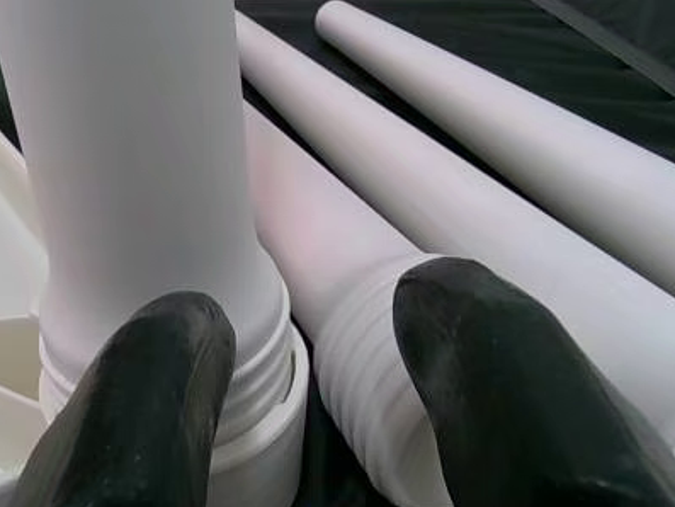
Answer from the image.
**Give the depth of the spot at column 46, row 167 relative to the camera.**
In this image, the depth of the spot at column 46, row 167 is roughly 0.088 m.

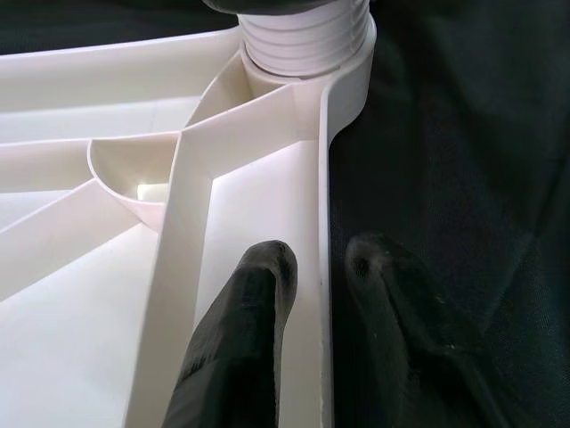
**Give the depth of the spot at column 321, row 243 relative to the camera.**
In this image, the depth of the spot at column 321, row 243 is roughly 0.111 m.

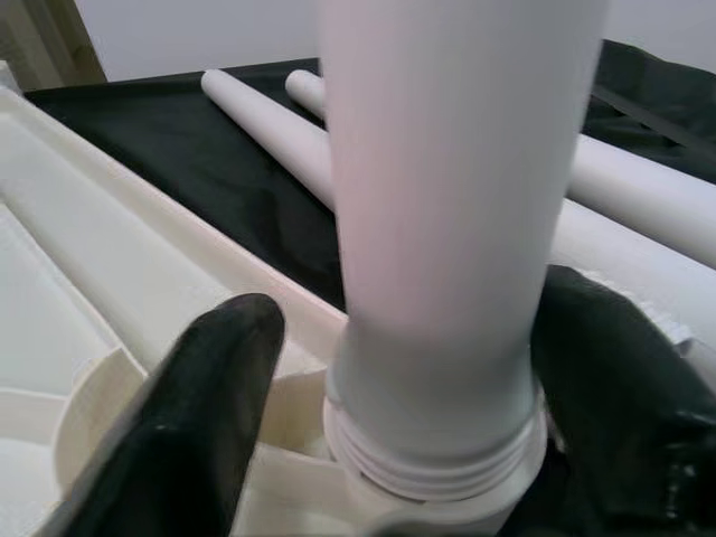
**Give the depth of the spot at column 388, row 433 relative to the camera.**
In this image, the depth of the spot at column 388, row 433 is roughly 0.086 m.

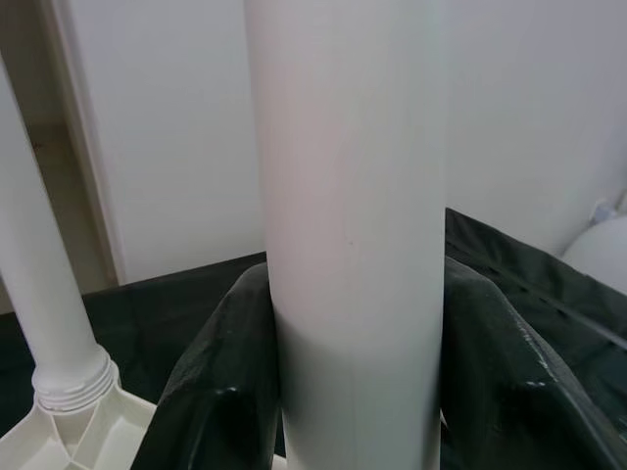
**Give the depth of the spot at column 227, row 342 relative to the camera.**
In this image, the depth of the spot at column 227, row 342 is roughly 0.062 m.

